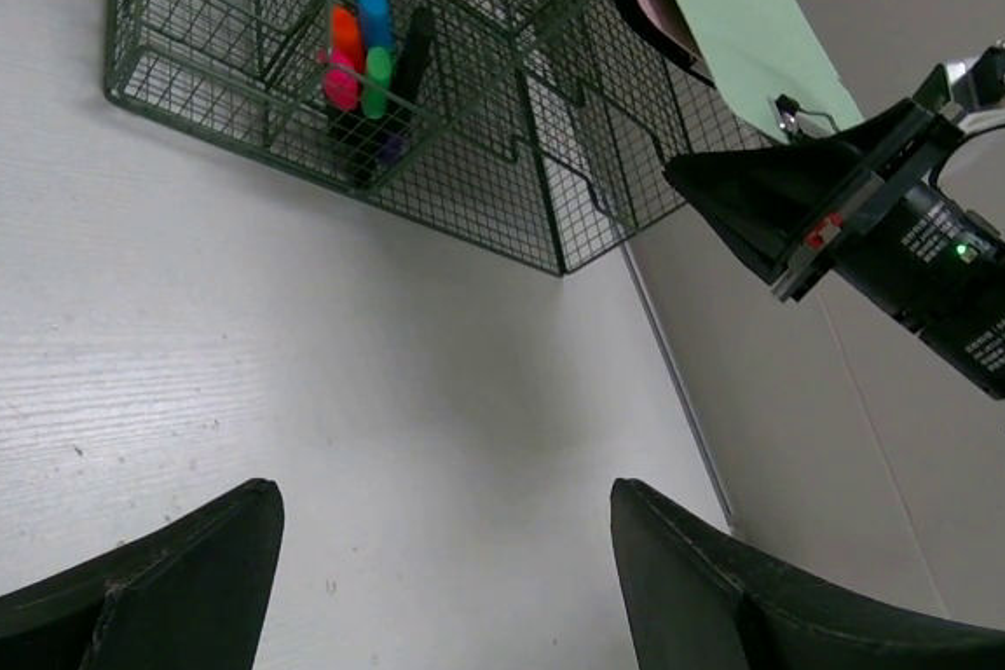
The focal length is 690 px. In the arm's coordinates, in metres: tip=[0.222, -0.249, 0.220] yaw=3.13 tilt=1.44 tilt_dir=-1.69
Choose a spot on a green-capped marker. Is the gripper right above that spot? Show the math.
Green-capped marker: at (379, 63)
Where the gripper would land: (130, 639)
Gap right in the image ≈ 0.031 m
Gap up in the image ≈ 0.303 m
Image right, in the arm's axes = (cos(yaw), sin(yaw)) = (cos(3.13), sin(3.13)) = (-1.000, 0.012)
Image up, in the arm's axes = (-sin(yaw), cos(yaw)) = (-0.012, -1.000)
Move = gap right × image right + gap up × image up = 0.031 × (-1.000, 0.012) + 0.303 × (-0.012, -1.000) = (-0.035, -0.303) m
New position = tip + move = (0.222, -0.249) + (-0.035, -0.303) = (0.187, -0.552) m
Length of the move = √((-0.035)² + (-0.303)²) = 0.305 m
Lined up (within 0.02 m)? 0.305 ≥ 0.02, so no
